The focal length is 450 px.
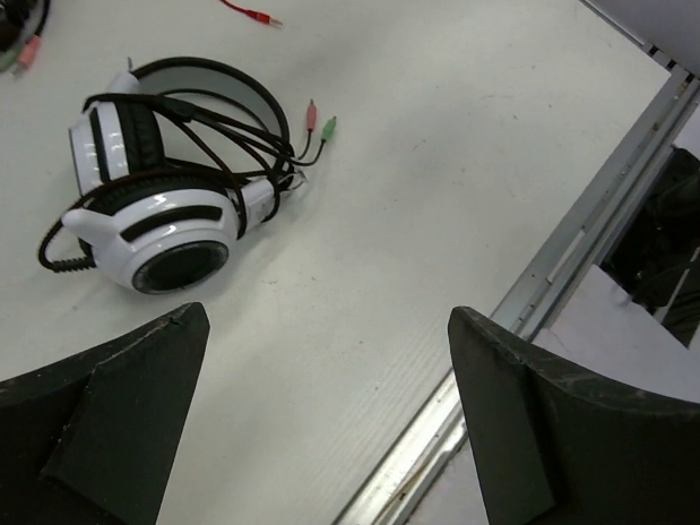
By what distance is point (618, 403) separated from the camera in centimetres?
6.7

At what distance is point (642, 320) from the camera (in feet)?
1.396

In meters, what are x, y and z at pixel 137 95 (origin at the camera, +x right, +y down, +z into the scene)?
(-0.148, -0.116, 0.305)

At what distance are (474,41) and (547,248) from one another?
0.255 m

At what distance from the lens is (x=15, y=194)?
1.122ft

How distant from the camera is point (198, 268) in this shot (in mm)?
316

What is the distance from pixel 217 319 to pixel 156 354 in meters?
0.238

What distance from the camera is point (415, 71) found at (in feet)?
1.553

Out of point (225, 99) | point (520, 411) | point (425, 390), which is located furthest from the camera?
point (225, 99)

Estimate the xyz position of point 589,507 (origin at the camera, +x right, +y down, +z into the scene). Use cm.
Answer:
(3.7, 3.8, 6.8)

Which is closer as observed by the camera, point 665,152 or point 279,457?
point 279,457

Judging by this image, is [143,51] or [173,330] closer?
[173,330]

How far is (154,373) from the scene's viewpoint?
11.0 centimetres

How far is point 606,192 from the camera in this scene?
1.555ft

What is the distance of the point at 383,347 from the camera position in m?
0.363

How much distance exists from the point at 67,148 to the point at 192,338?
316 mm

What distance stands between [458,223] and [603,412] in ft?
1.207
